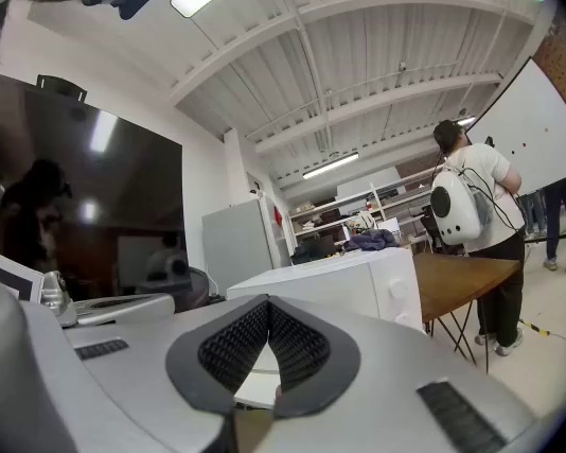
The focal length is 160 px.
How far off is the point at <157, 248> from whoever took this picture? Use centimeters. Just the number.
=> 46.7
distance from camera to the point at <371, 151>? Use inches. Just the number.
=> 130.5
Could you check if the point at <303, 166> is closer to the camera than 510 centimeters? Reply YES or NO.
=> YES
